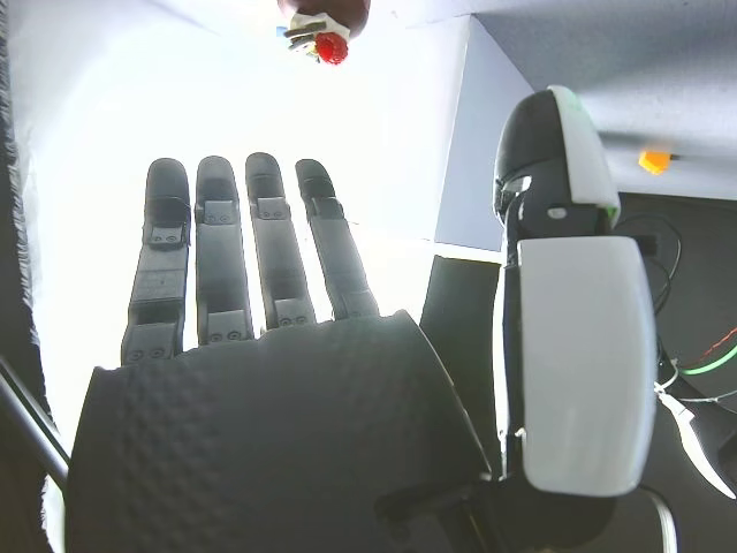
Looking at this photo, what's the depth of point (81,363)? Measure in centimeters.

34.6 cm

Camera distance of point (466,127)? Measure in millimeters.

293 mm

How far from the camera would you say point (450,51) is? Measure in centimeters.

27.2 cm

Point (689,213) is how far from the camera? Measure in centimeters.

76.9 cm

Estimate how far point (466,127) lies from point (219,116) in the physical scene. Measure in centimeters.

25.8 cm

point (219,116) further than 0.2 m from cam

yes

